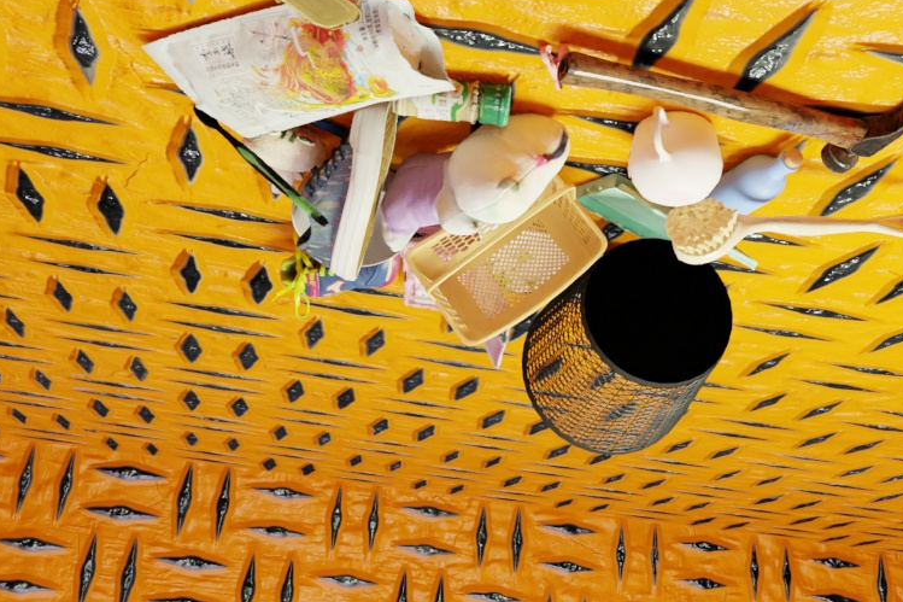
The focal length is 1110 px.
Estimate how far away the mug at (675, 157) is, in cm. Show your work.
Edge pixels: (675, 111), (675, 207)
Physical size parallel to the image plane ≈ 9.2 cm
Size in the image = 207 - 111 = 96 px
Depth = focal length · physical size / size in the image = 1110 · 9.2 / 96 = 106.4 cm
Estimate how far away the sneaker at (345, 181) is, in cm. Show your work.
Edge pixels: (386, 102), (348, 281)
Physical size parallel to the image plane ≈ 18.5 cm
Size in the image = √((386 - 348)² + (281 - 102)²) = 183 px
Depth = focal length · physical size / size in the image = 1110 · 18.5 / 183 = 112.2 cm
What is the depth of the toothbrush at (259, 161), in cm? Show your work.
Edge pixels: (194, 108), (326, 224)
Physical size parallel to the image plane ≈ 17.8 cm
Size in the image = √((326 - 194)² + (224 - 108)²) = 176 px
Depth = focal length · physical size / size in the image = 1110 · 17.8 / 176 = 112.3 cm
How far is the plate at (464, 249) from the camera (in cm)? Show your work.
Edge pixels: (412, 274), (558, 202)
Physical size parallel to the image plane ≈ 20.0 cm
Size in the image = √((558 - 412)² + (274 - 202)²) = 163 px
Depth = focal length · physical size / size in the image = 1110 · 20.0 / 163 = 136.2 cm
